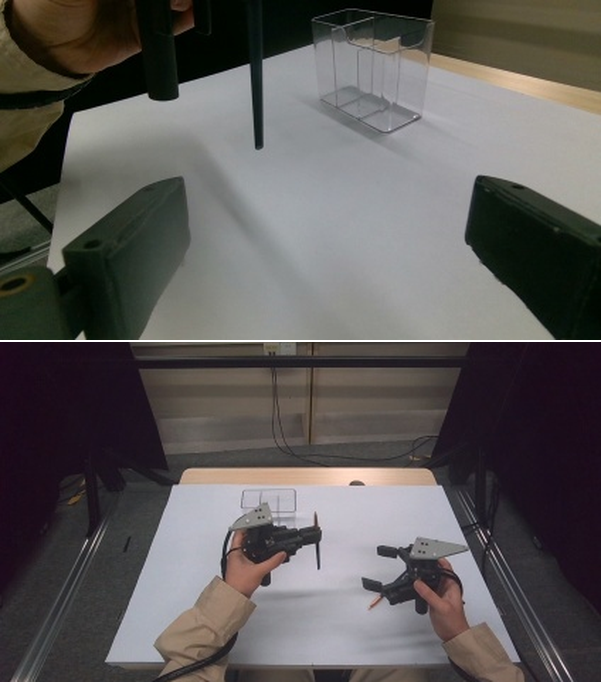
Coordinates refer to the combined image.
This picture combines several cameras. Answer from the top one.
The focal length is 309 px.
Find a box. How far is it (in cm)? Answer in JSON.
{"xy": [371, 67], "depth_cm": 29.5}
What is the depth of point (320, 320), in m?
0.178
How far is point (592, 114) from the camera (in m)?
0.303
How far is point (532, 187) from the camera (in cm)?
23.7
